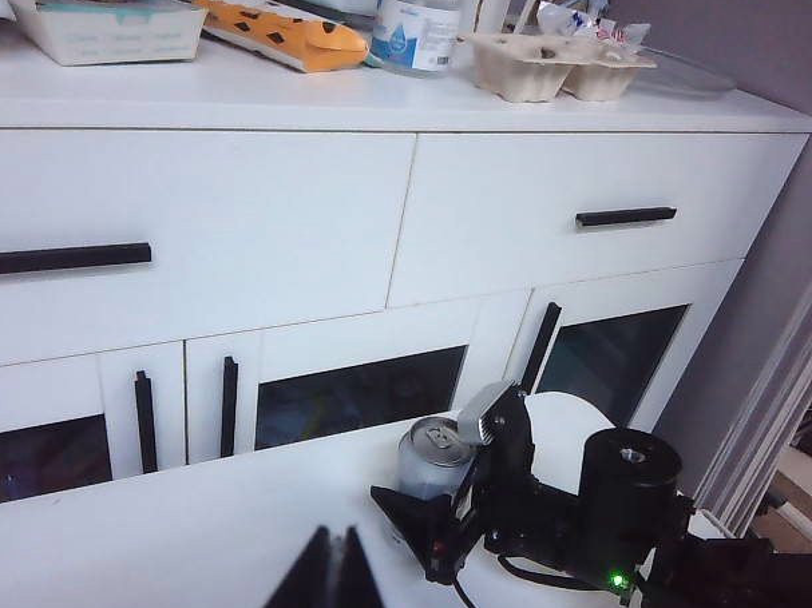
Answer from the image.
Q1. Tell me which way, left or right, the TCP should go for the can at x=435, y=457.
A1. right

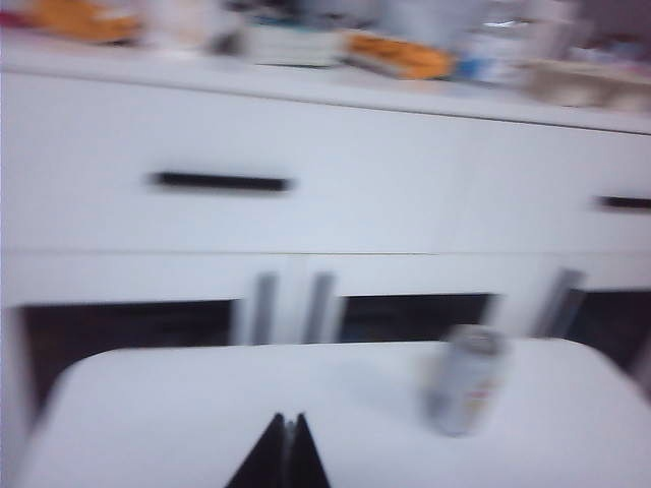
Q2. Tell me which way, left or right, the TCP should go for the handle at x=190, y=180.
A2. left

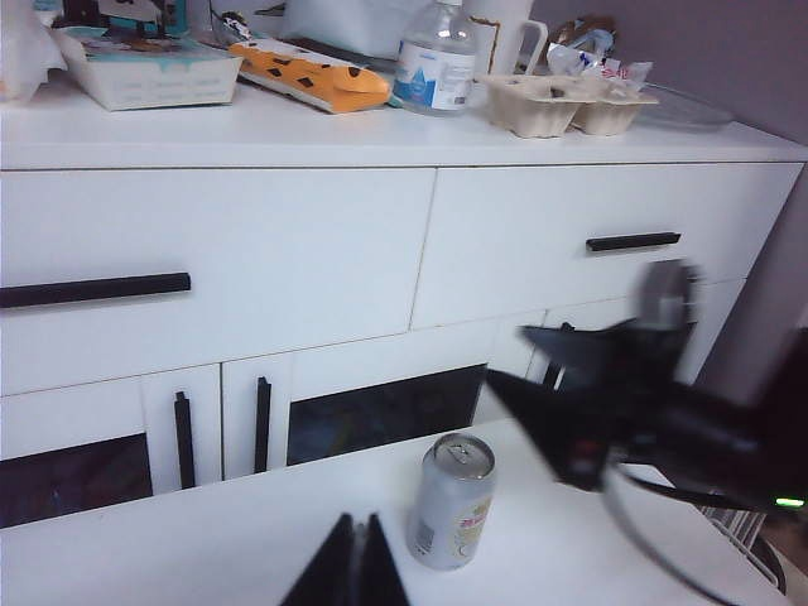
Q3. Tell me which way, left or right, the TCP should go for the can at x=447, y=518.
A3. right

